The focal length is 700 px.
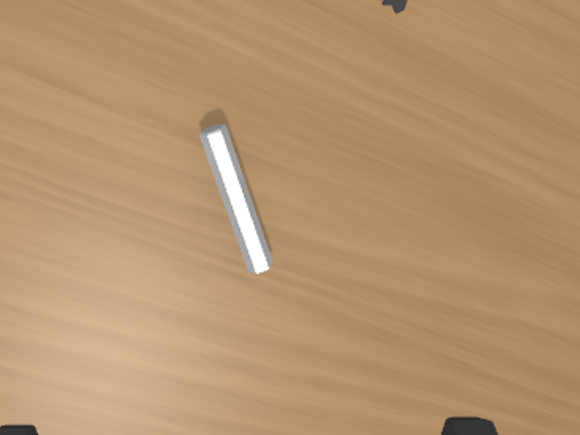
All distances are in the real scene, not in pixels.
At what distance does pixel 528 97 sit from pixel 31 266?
188 millimetres

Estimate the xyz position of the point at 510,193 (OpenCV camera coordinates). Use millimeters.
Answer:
(84, -9, 273)

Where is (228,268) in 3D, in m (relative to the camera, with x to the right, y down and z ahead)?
(-0.023, 0.019, 0.258)

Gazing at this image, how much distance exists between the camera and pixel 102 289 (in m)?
0.25

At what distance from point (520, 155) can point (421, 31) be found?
63 millimetres

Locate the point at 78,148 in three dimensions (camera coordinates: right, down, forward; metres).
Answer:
(-0.071, -0.023, 0.231)

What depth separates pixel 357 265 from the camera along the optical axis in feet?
0.88

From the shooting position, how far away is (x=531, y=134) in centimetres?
26.6

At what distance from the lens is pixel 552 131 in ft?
0.88

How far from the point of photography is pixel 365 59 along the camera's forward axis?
24.2 cm

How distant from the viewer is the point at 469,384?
11.83 inches

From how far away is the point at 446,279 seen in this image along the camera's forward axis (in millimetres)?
280

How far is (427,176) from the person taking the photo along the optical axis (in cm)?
26.3

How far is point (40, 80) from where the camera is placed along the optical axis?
221 millimetres
